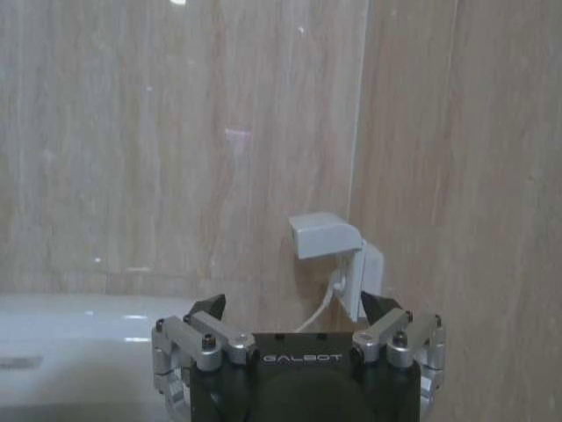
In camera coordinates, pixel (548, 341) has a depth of 23 cm.
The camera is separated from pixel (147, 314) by 40 cm.
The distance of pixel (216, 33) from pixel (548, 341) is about 56 cm.
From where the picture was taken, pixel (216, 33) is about 52 cm away.
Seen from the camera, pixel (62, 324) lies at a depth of 35 cm.
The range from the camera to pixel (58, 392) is 27 cm.
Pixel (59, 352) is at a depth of 30 cm.
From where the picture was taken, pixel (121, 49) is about 49 cm away.
